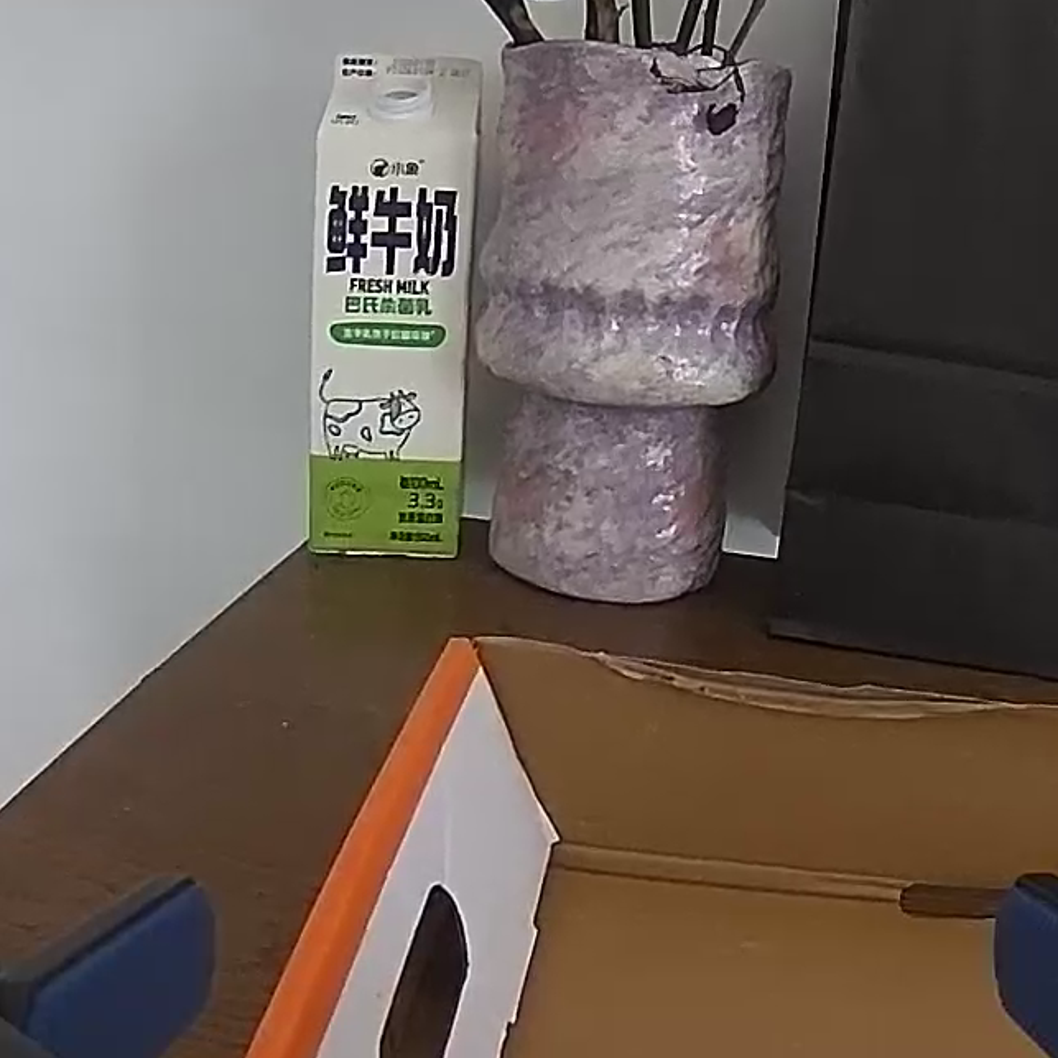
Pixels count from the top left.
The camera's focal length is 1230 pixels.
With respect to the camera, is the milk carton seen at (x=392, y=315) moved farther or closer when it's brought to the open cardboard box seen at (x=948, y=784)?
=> closer
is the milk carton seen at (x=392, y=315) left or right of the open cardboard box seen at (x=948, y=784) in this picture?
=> left
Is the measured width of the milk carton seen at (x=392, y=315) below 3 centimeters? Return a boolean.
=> false
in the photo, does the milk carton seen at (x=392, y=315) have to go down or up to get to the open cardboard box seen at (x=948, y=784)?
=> down
